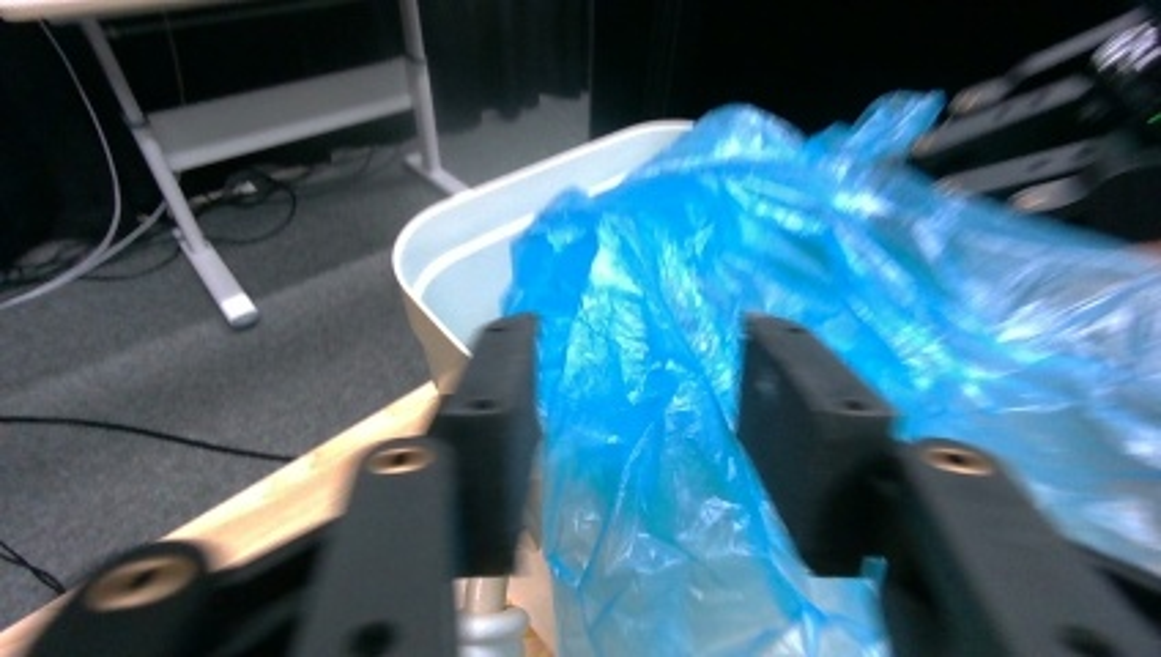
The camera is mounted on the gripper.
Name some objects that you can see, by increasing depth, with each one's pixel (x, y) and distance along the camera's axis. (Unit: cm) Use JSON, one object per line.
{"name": "white plastic bin", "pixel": [453, 269], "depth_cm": 22.6}
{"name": "white desk", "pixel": [173, 140], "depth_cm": 146.9}
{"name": "black cable", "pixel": [67, 258], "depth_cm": 157.6}
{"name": "black cable", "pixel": [266, 184], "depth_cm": 187.6}

